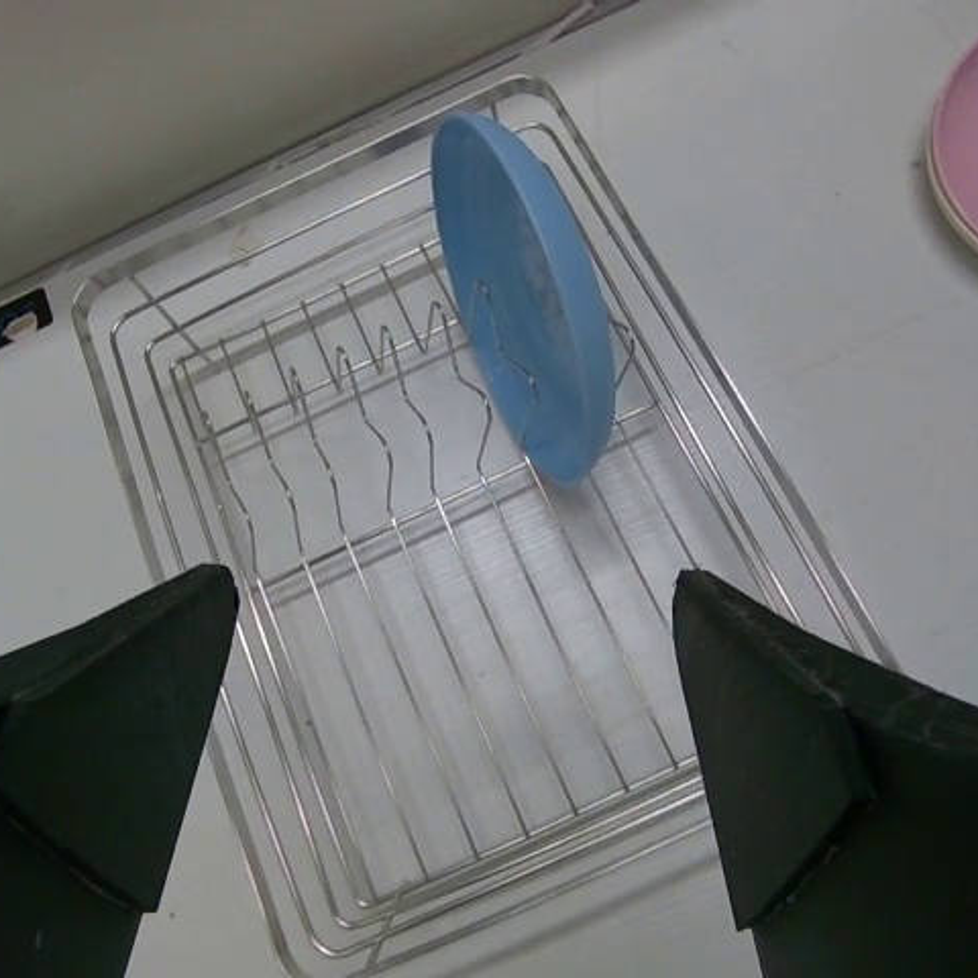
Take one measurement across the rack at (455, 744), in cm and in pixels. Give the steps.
Physical span ≈ 51.3 cm
Edge pixels: (334, 152), (611, 874)
Span in the image = √((611 − 334)² + (874 − 152)²) = 773 px
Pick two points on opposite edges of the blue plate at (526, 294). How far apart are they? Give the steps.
Physical span ≈ 17.2 cm
Edge pixels: (467, 115), (586, 470)
Span in the image = √((586 − 467)² + (470 − 115)²) = 374 px
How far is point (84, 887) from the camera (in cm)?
9.6
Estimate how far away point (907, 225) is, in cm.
51.7
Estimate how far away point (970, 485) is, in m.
0.470
